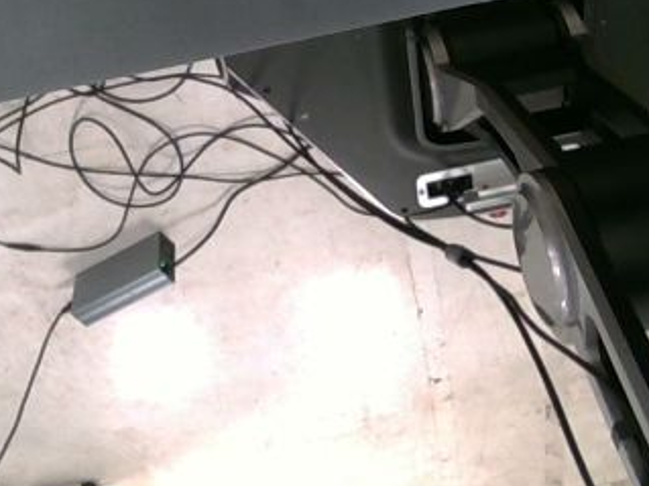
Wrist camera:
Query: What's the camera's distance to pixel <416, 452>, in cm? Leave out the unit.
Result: 178.3
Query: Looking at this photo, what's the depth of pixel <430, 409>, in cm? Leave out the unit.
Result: 168.0
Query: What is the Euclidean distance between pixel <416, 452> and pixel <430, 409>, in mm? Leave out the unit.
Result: 153
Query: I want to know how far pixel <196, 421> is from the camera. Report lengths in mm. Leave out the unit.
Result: 1638
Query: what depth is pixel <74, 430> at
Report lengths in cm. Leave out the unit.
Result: 162.4
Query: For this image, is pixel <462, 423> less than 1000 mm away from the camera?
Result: no
